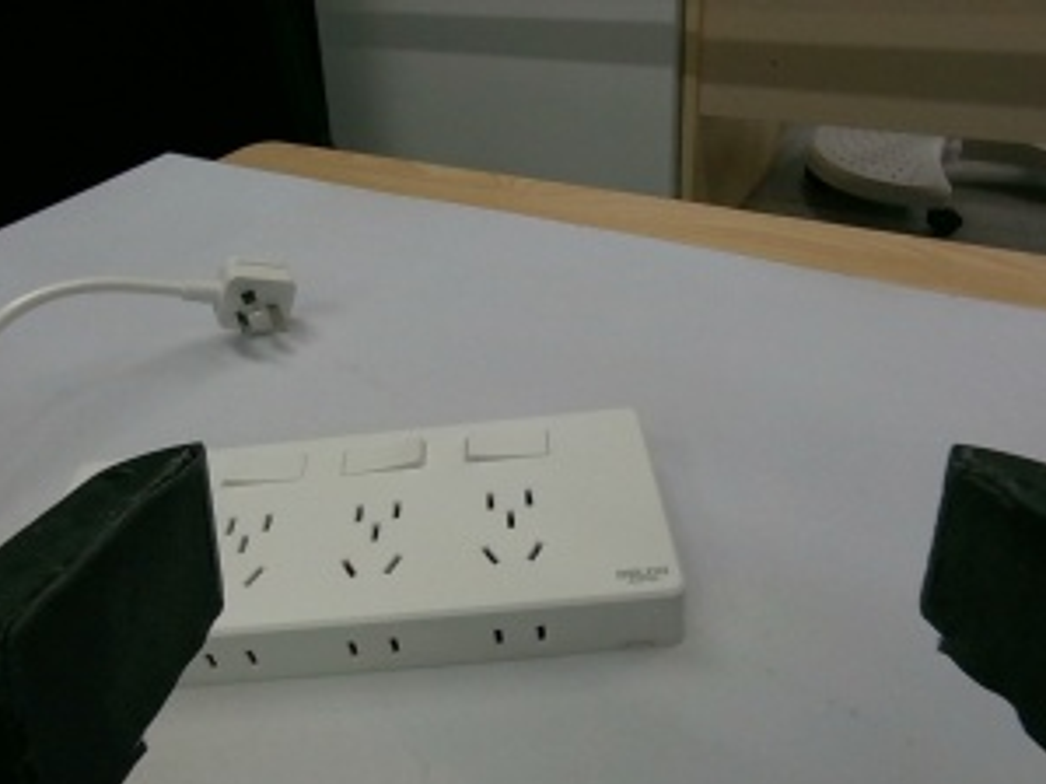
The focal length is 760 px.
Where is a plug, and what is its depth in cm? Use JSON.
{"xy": [257, 302], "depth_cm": 37.7}
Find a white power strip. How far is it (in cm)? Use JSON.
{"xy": [460, 544], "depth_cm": 23.7}
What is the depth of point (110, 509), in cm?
7.5
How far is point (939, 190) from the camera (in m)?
1.58
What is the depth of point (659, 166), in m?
1.49
